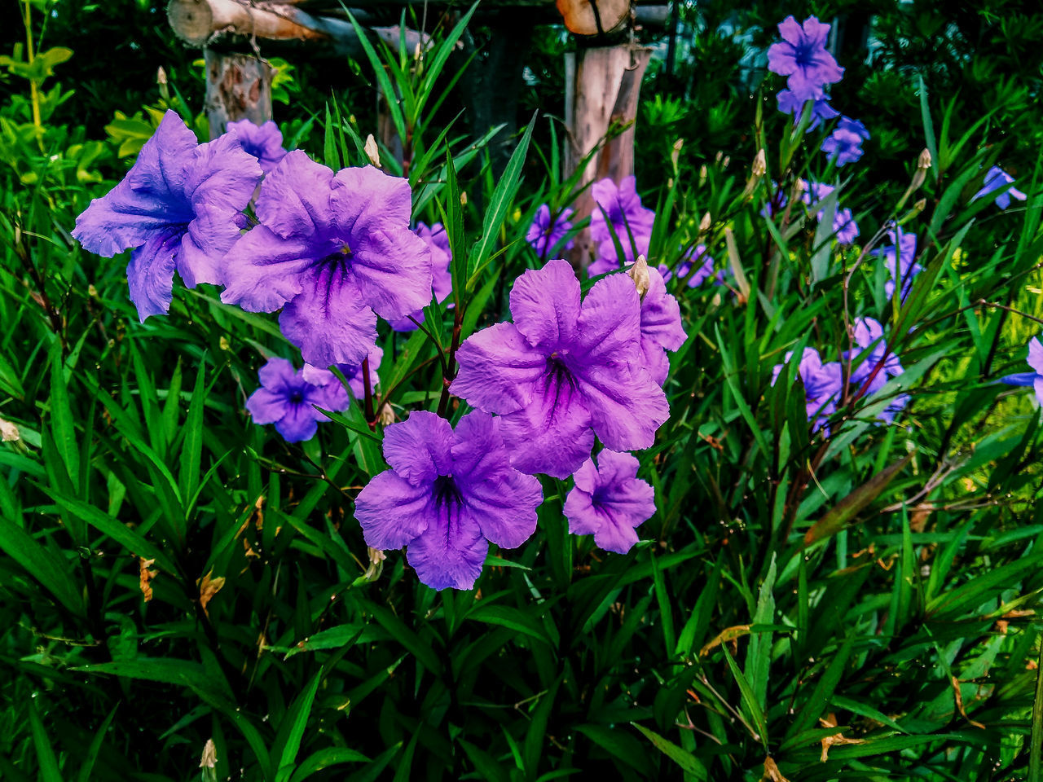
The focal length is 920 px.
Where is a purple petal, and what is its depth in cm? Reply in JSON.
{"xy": [328, 321], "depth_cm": 22.2}
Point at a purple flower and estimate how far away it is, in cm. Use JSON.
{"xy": [565, 371], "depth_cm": 23.3}
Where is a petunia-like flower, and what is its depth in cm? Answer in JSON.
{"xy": [330, 257], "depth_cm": 23.3}
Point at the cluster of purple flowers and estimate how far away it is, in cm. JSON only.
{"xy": [814, 85], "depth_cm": 49.4}
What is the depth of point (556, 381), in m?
0.232
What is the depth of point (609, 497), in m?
0.294
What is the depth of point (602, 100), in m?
0.567
